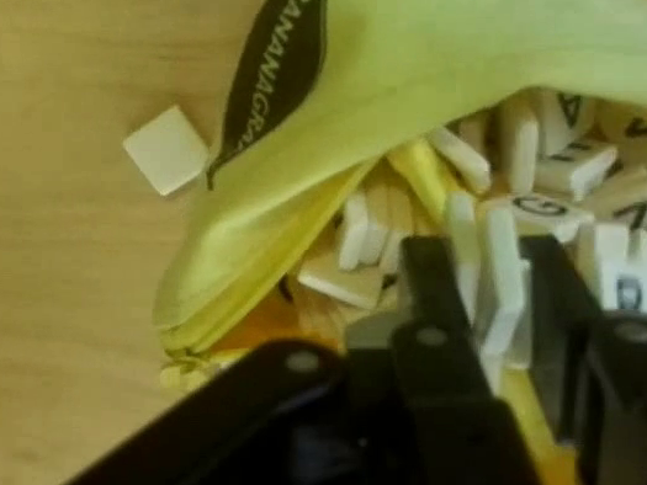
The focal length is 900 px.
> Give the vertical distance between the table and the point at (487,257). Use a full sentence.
Relative to the table, the height of the point at (487,257) is 9.3 centimeters.
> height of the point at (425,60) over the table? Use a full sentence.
The point at (425,60) is 8.1 centimeters above the table.
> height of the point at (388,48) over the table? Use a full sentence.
Measured up from the table, the point at (388,48) is at 7.9 centimeters.
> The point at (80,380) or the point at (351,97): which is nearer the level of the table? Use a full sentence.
Of the point at (80,380) and the point at (351,97), the point at (80,380) is lower.
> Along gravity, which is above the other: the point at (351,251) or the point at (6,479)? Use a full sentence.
The one that's higher is the point at (351,251).
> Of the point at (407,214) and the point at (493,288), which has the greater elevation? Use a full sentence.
Of the point at (407,214) and the point at (493,288), the point at (493,288) is higher.
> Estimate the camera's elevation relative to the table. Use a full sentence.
The lens's height over the table is 23.2 centimeters.
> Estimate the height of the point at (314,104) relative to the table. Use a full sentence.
The point at (314,104) is 8.0 centimeters above the table.
